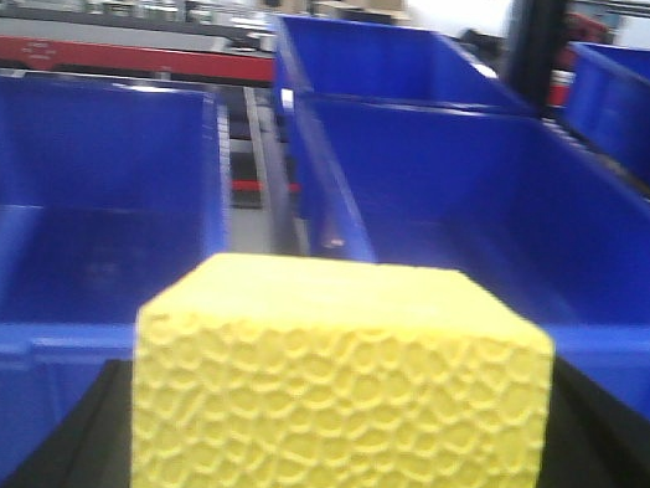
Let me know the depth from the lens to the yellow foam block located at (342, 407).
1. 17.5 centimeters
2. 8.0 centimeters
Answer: 2
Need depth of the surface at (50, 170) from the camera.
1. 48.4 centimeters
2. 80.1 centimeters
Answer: 2
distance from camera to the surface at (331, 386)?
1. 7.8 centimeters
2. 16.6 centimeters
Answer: 1
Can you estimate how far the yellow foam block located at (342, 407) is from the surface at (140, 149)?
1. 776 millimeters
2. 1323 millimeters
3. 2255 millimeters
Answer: 1
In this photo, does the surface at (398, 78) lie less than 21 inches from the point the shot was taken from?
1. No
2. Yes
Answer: 1
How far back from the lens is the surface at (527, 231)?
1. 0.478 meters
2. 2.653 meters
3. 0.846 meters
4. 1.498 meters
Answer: 3
